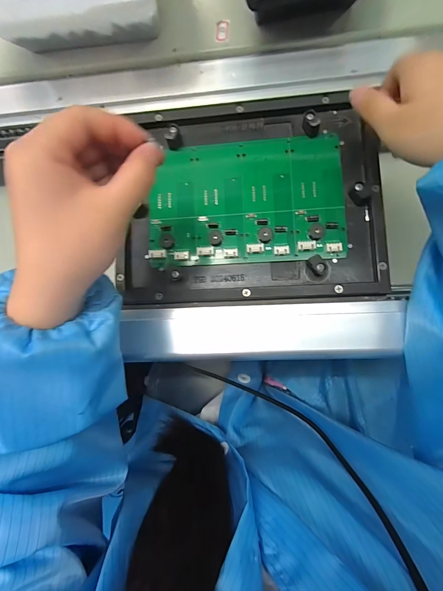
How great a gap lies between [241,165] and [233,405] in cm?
30.1

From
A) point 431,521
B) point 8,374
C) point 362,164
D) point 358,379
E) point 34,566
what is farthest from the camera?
point 358,379

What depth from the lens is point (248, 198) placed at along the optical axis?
276 millimetres

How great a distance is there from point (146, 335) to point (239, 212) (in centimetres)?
16.5

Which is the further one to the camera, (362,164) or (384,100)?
(362,164)

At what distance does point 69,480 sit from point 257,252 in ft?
0.782

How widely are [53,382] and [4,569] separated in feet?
0.396

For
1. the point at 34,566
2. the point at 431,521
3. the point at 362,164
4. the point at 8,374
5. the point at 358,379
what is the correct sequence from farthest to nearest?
the point at 358,379 → the point at 362,164 → the point at 431,521 → the point at 34,566 → the point at 8,374

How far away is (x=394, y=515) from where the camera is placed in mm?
231

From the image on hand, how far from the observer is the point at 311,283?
26.0 centimetres

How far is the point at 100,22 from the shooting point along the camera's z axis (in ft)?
0.873

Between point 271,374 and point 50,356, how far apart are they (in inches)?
15.93

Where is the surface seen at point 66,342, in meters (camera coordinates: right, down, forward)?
(-0.083, 0.025, 0.157)

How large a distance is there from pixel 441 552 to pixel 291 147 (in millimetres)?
335

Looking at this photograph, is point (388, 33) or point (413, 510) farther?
point (388, 33)

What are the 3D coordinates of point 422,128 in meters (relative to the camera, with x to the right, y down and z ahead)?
(0.129, -0.107, 0.188)

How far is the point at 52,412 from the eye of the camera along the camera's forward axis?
181 millimetres

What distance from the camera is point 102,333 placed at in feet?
0.577

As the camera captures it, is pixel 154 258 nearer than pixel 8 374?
No

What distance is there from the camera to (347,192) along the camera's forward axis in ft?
0.873

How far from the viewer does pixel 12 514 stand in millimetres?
182

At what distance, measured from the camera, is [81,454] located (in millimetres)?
217

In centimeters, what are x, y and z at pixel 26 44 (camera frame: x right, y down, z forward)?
(-19.4, -25.0, 29.1)
